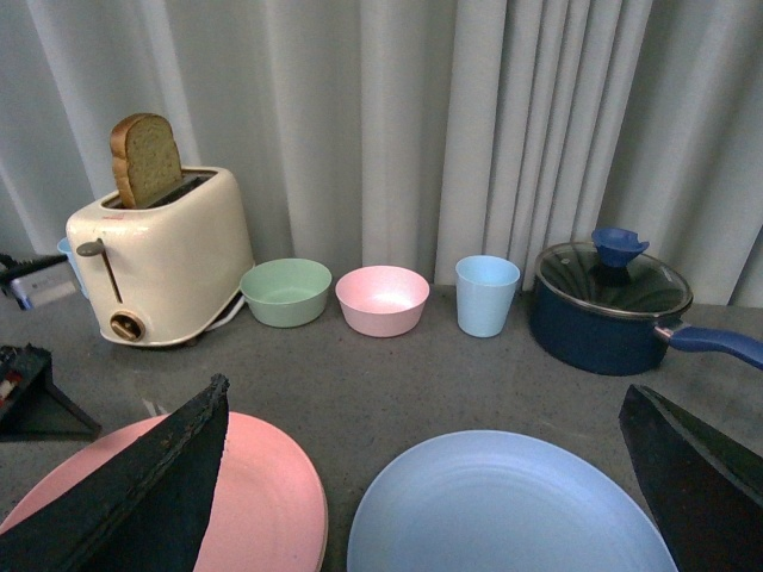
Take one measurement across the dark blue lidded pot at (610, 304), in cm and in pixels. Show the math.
Physical size ≈ 13.9 cm
Edges: (646, 242), (646, 370)
Size in the image = 370 − 242 = 128 px
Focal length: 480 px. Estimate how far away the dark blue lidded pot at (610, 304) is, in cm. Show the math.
Depth = focal length × physical size / size in the image = 480 × 13.9 / 128 = 52.1 cm
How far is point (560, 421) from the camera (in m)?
0.47
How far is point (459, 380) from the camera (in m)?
0.51
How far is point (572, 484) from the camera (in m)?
0.39
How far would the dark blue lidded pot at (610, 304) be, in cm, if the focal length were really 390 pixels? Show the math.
Depth = focal length × physical size / size in the image = 390 × 13.9 / 128 = 42.4 cm
